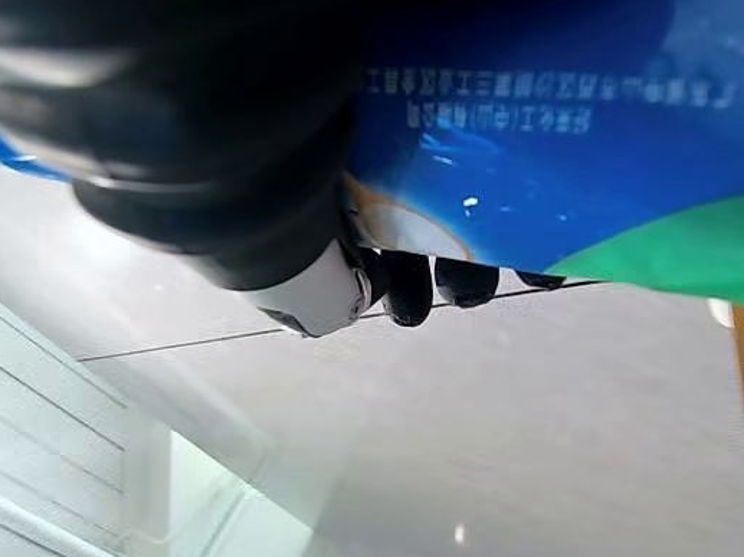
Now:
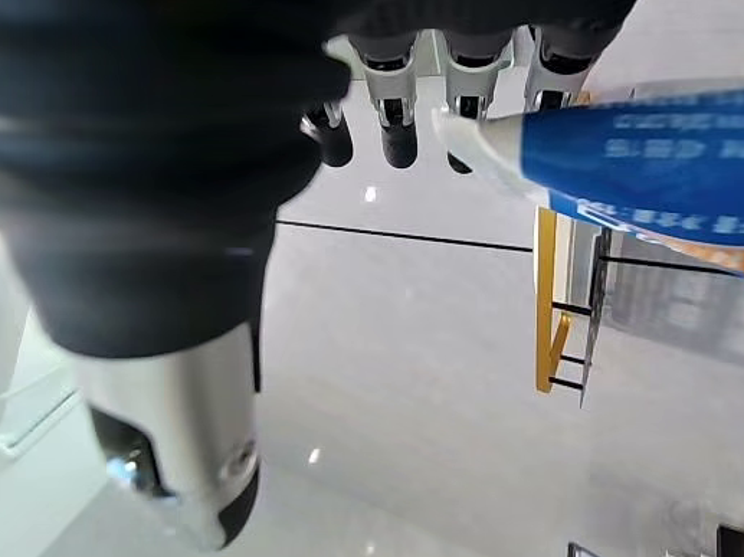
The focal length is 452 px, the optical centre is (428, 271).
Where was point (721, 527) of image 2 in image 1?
out of view
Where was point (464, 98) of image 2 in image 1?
moved
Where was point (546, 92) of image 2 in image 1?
moved
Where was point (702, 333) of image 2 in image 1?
out of view
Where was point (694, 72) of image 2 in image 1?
out of view
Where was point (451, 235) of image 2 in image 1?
hidden
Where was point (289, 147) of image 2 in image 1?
on the gripper
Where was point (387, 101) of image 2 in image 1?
moved
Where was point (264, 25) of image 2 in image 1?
on the gripper
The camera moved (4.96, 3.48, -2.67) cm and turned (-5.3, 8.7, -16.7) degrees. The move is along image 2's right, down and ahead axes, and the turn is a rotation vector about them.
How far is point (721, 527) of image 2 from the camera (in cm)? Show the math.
In image 1: out of view, so can't triangulate
Depth by eye ≈ 70.6 cm
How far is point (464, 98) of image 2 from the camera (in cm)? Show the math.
In image 1: it moved, so can't triangulate
Depth by eye ≈ 17.1 cm
